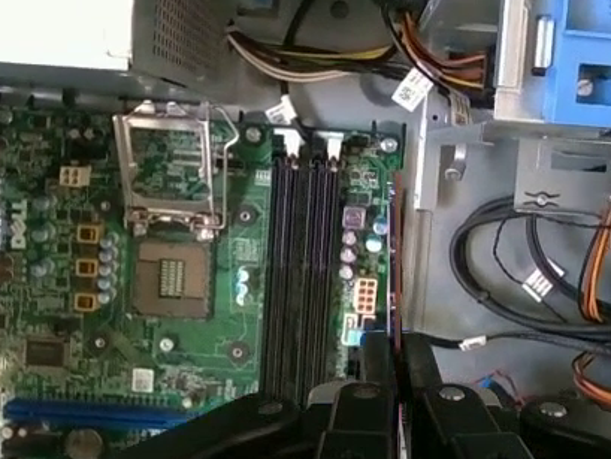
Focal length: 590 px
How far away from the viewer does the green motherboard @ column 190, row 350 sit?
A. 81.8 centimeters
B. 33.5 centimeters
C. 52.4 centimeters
B. 33.5 centimeters
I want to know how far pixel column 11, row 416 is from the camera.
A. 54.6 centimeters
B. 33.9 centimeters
B. 33.9 centimeters
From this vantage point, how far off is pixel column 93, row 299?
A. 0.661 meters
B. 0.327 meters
B. 0.327 meters
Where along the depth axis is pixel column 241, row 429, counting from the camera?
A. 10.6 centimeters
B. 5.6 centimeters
A. 10.6 centimeters
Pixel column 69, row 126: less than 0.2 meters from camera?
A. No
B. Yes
A. No
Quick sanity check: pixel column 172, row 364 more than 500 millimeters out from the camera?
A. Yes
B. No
B. No
